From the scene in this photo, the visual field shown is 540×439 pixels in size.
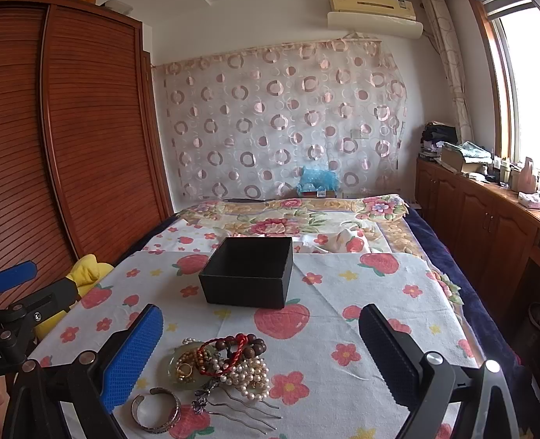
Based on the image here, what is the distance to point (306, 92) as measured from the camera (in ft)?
6.262

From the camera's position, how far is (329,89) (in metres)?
1.860

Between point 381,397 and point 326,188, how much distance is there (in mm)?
1993

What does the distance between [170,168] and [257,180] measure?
92.4cm

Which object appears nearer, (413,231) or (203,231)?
(413,231)

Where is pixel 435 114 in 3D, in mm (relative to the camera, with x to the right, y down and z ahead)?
(1570, -1033, 1741)

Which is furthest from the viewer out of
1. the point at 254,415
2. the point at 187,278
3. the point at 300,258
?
the point at 300,258

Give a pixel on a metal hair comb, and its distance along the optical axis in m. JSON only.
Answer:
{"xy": [239, 407], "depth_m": 0.195}

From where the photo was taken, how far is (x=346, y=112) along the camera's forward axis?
1.916 meters

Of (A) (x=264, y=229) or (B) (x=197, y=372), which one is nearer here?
(B) (x=197, y=372)

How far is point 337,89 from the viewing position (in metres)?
1.848

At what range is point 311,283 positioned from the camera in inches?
15.33

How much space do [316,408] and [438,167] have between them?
2.003m

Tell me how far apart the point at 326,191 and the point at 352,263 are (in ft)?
5.536

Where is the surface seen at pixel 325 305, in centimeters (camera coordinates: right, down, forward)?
(8.4, 12.7, 33.5)

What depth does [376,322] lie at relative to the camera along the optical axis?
0.086m

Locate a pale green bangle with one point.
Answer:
[184,367]

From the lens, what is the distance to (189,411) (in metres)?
0.187

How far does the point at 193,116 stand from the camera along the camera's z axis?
209.7cm
